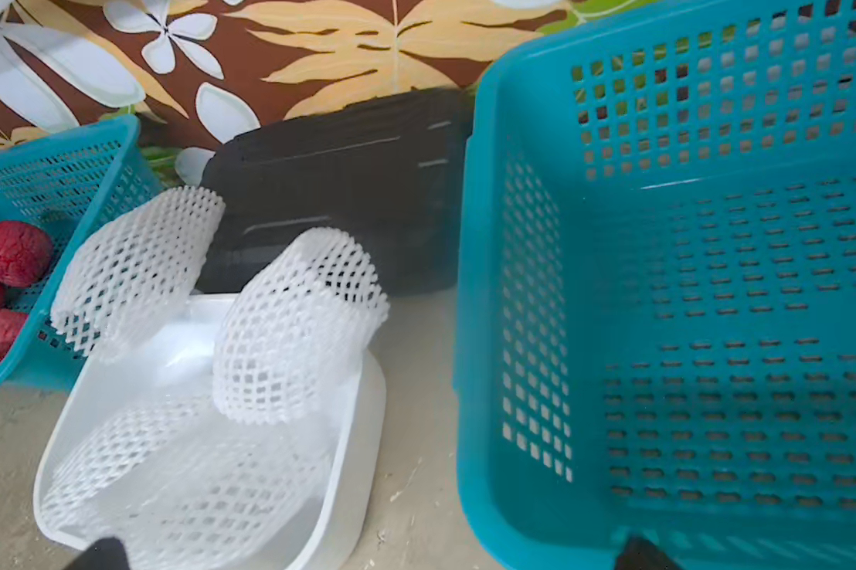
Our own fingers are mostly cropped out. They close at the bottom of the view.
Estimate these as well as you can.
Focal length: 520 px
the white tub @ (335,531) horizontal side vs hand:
left
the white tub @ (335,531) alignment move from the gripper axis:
1.8 cm to the left, 14.8 cm down
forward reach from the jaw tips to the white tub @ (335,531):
12.5 cm
